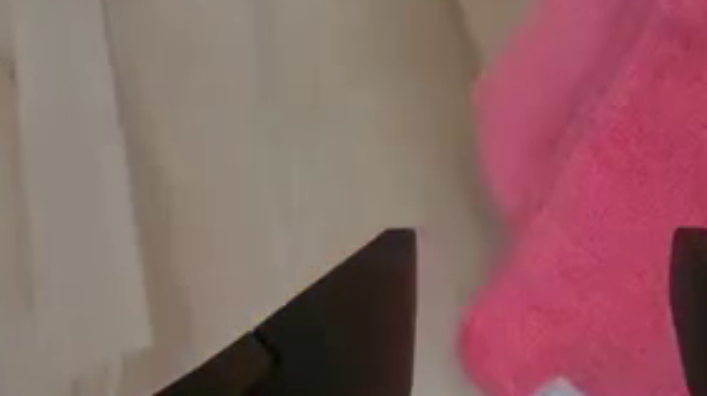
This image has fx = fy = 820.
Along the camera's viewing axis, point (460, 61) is 266 millimetres out.
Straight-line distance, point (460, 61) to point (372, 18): 40 millimetres.
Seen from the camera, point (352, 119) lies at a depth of 279 millimetres.
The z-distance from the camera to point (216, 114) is 306 millimetres.
